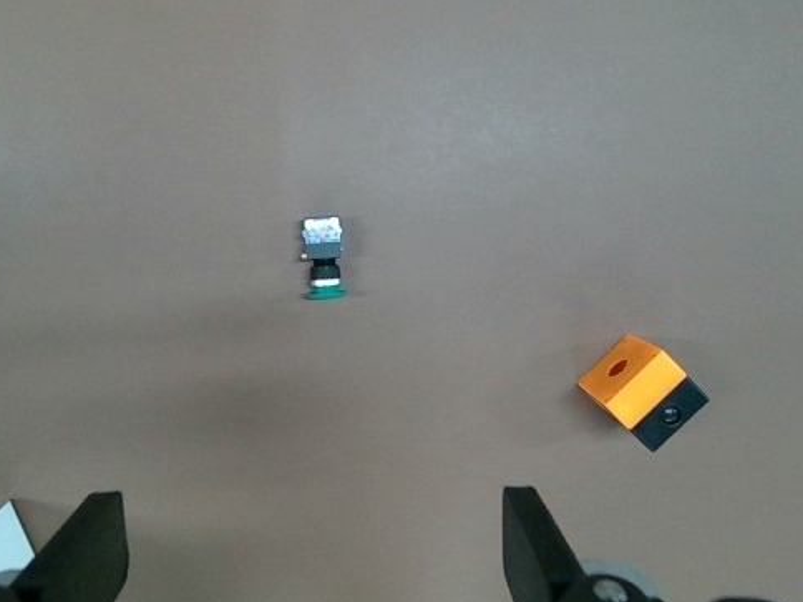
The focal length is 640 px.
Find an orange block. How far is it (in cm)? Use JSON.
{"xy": [636, 375], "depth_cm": 57.1}
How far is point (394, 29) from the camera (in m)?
0.608
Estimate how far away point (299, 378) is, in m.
0.645
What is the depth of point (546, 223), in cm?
62.9
